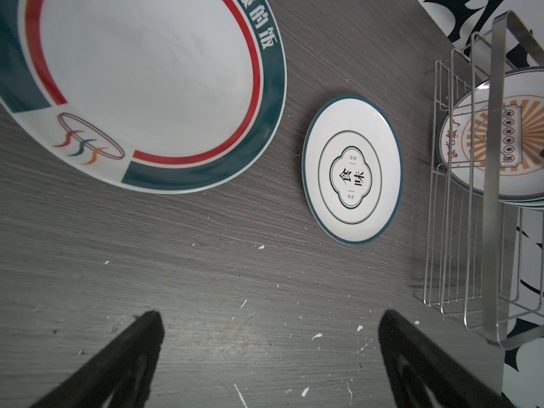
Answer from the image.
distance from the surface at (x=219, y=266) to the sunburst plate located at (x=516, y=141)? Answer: about 0.433 meters
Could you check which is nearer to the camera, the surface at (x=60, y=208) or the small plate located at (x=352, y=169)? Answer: the surface at (x=60, y=208)
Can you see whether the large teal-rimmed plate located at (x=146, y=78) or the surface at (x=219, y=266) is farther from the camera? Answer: the surface at (x=219, y=266)
